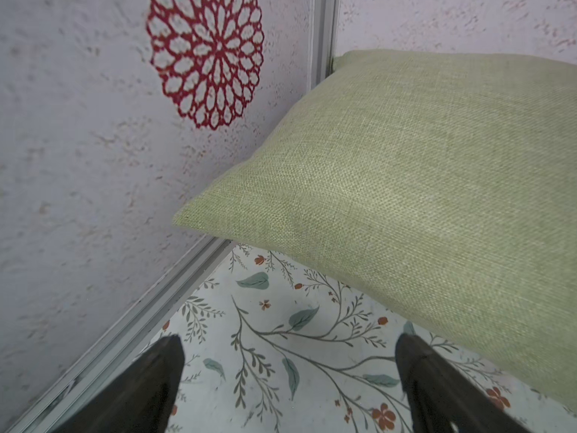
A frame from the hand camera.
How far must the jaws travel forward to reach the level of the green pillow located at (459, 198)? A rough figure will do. 3 inches
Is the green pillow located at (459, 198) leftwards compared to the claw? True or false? False
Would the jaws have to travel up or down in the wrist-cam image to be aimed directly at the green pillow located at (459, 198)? Up
